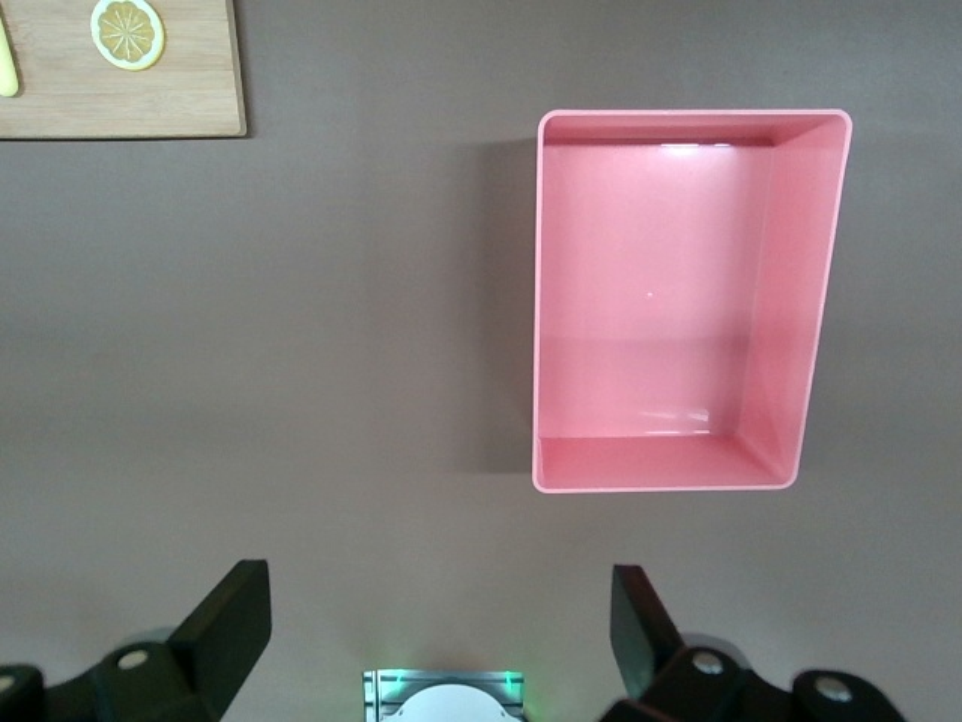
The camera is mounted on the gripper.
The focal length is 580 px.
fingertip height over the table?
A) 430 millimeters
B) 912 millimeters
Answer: A)
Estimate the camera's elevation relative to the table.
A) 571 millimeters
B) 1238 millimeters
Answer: A)
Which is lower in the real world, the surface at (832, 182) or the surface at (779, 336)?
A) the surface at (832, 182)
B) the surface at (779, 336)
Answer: B)
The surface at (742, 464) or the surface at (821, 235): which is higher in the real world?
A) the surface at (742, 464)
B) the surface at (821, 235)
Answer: B)
